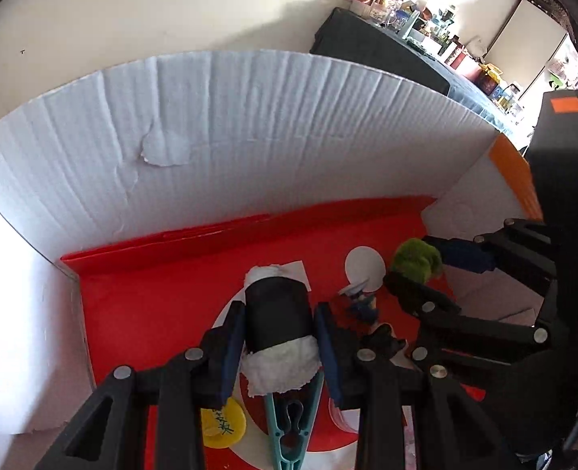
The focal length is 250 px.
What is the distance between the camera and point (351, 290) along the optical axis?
0.432 ft

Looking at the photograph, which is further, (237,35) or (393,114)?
(237,35)

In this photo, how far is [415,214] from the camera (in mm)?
188

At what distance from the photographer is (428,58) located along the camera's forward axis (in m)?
0.58

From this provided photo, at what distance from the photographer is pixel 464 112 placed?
96 millimetres

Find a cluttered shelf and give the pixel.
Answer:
(420, 19)

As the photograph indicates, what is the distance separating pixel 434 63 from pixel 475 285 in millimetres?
806

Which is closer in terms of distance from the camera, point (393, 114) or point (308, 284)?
point (393, 114)

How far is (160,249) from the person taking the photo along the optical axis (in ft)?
0.36

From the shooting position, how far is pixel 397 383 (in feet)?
0.20

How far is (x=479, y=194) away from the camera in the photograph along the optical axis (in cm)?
14.2

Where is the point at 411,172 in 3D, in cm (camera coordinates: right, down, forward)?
(7.5, -3.8, 13.5)

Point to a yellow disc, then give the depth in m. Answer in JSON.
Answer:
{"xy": [223, 426], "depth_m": 0.085}

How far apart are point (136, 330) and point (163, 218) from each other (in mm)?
62

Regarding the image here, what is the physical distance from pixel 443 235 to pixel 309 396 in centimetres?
16.1

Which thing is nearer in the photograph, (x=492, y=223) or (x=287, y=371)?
(x=287, y=371)

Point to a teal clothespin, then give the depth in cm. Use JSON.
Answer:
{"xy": [292, 426], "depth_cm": 9.2}

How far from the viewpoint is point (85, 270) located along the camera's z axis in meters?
0.10

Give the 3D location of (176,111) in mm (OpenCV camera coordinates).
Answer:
(-34, -38, 63)

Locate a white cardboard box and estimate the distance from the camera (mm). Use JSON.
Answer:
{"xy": [239, 128], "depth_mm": 78}

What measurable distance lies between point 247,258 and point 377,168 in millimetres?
87
